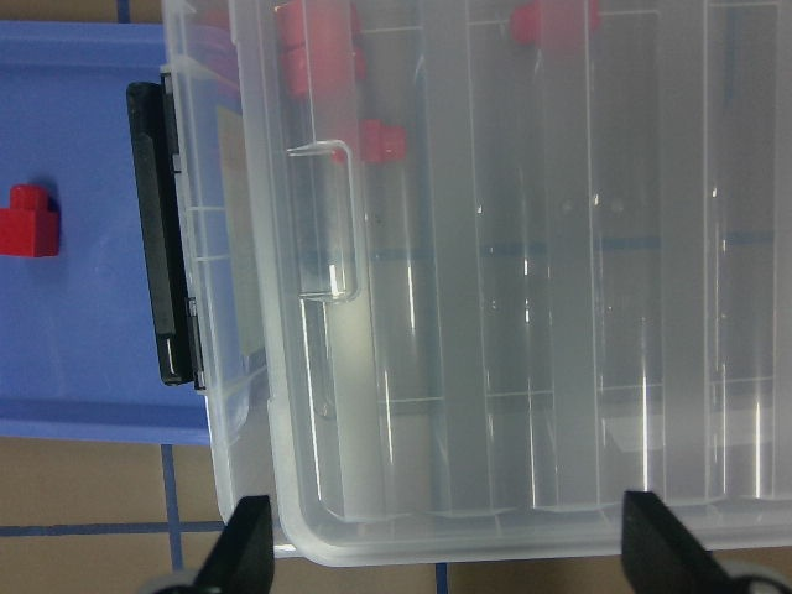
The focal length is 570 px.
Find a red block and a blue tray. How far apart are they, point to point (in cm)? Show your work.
Red block: pixel (29, 223), depth ≈ 45.2 cm
Blue tray: pixel (78, 355), depth ≈ 49.7 cm
Gap across the image ≈ 11.0 cm
Depth gap = 49.7 - 45.2 = 4.5 cm
Straight-line distance = √(gap across the image² + depth gap²) = √(11.0² + 4.5²) = 11.9 cm
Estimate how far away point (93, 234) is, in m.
0.48
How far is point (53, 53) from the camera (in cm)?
45.3
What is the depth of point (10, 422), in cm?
48.4
